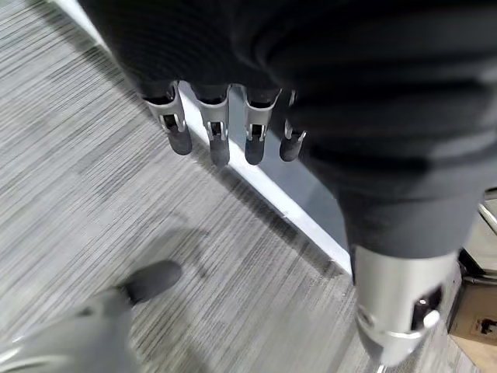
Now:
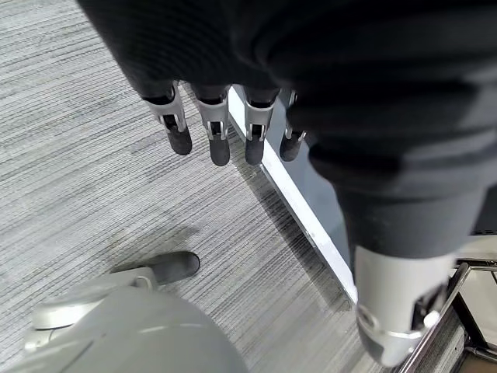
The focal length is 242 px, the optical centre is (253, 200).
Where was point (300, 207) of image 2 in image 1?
[266, 187]
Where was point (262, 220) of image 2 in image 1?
[236, 209]
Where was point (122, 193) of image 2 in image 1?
[77, 220]
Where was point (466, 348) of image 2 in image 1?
[464, 278]
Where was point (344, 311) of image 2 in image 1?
[338, 275]
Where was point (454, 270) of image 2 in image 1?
hidden
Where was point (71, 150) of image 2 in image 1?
[9, 188]
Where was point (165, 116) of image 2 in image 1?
on the gripper
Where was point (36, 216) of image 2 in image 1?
out of view
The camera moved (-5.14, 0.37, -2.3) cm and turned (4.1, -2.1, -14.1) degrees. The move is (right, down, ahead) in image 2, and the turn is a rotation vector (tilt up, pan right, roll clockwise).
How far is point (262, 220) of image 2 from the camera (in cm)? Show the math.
In image 1: (236, 209)
Lens distortion: small
Without the rotation = (236, 209) rotated by (-4.1, 2.1, 14.1) degrees = (241, 223)
Shift in x = 241 − 262 = -21 px
Pixels from centre = 241 − 253 = -12 px
Depth = (focal length × move right − pixels from centre × move ahead) / shift = (242 × (-5.14) − (-12) × (-2.3)) / (-21) = (-1243.88 − 27.6) / (-21) = -1271.48 / (-21) = 60.5 cm
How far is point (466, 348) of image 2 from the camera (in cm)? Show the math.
In image 1: (464, 278)
Lens distortion: small
Without the rotation = (464, 278) rotated by (-4.1, 2.1, 14.1) degrees = (458, 355)
Shift in x = 458 − 466 = -8 px, too small to triangulate
Depth ≈ 73.1 cm
